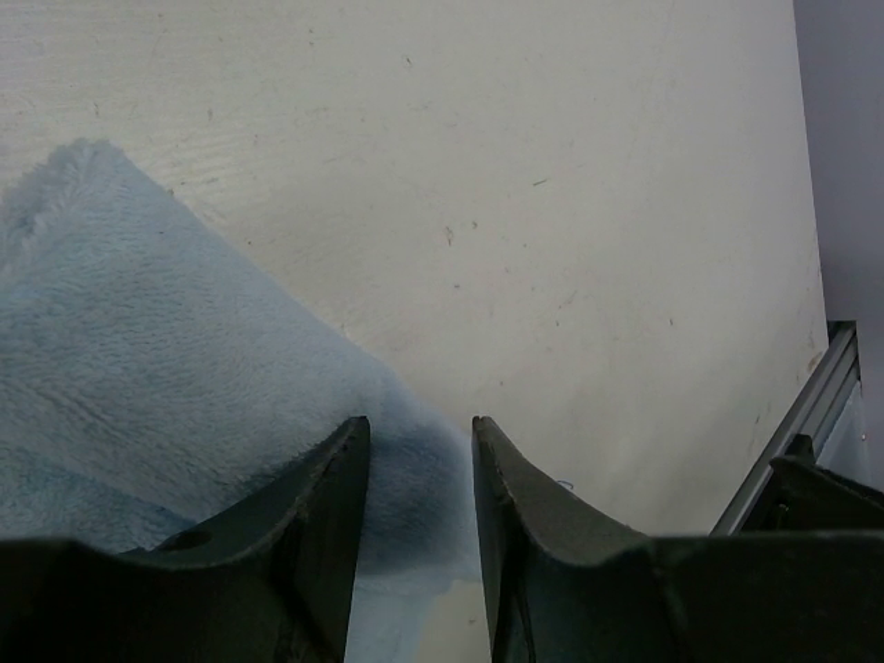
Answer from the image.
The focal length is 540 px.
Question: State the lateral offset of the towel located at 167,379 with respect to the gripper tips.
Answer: 6.2 centimetres left.

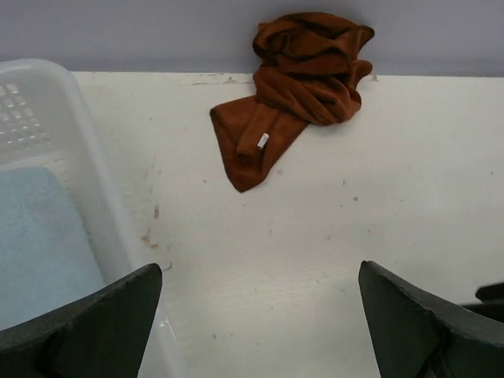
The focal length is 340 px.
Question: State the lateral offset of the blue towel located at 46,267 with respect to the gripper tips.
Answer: 18.7 centimetres left.

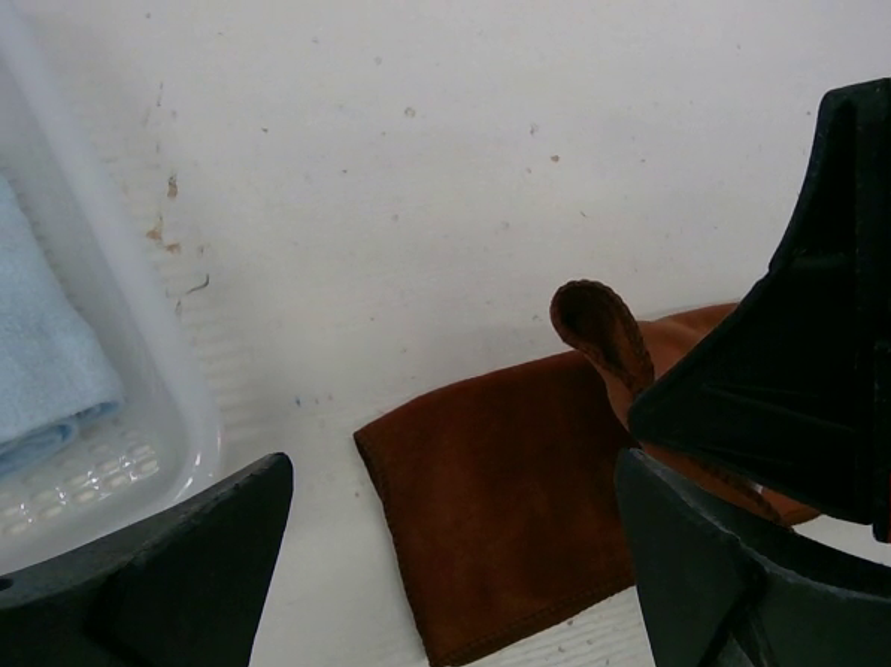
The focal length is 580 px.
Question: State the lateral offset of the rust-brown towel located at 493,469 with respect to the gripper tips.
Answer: 1.2 centimetres right.

